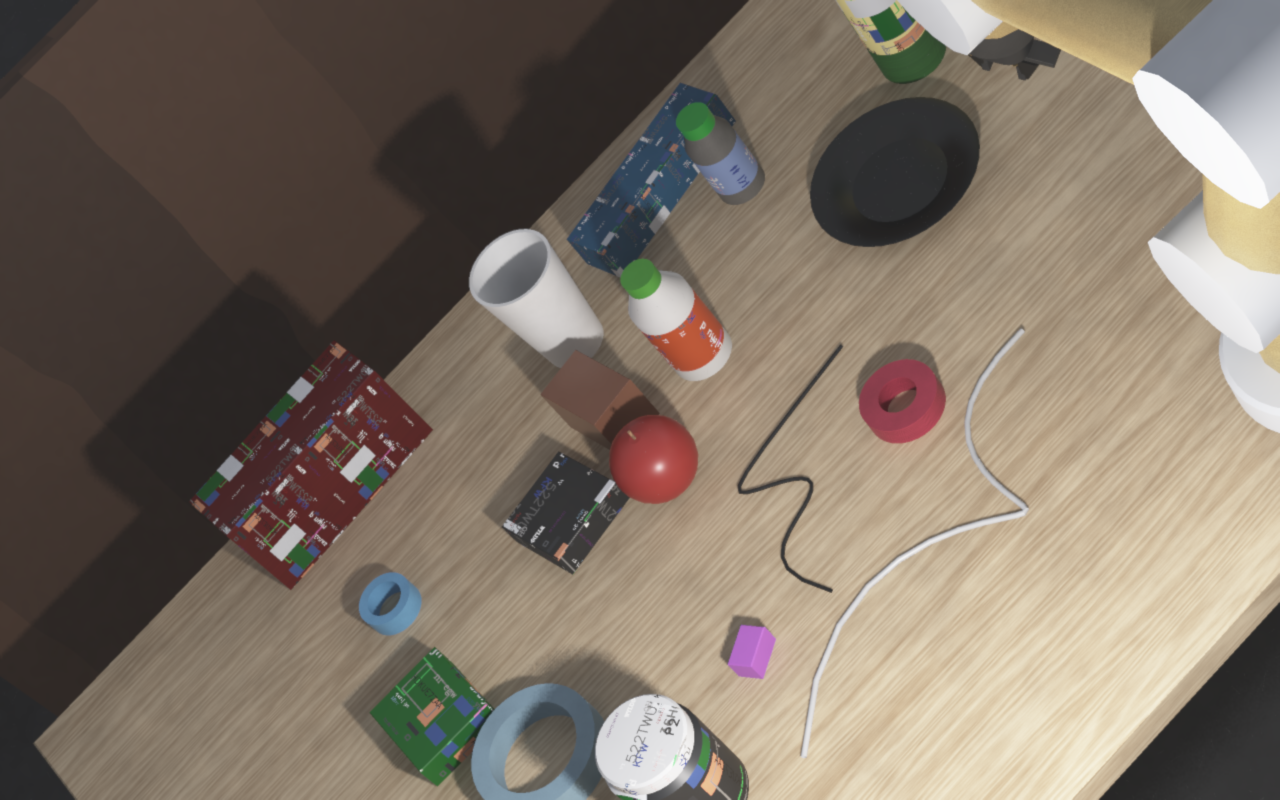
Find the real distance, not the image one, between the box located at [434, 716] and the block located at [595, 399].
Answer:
around 0.28 m
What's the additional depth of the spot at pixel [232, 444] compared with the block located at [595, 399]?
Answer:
around 0.41 m
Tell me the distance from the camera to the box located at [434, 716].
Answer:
around 2.08 m
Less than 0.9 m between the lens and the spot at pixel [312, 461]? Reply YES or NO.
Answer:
NO
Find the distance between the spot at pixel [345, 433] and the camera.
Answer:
around 2.23 m
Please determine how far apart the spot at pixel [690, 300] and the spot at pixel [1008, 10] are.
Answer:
around 0.47 m
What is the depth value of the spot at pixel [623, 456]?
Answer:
around 2.09 m
